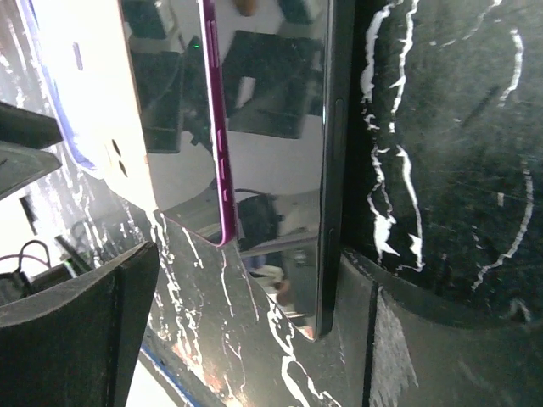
the phone at (284, 37) lateral side vs the fingertips = right
the phone at (284, 37) depth along approach from the fingertips (millimetres) = 35
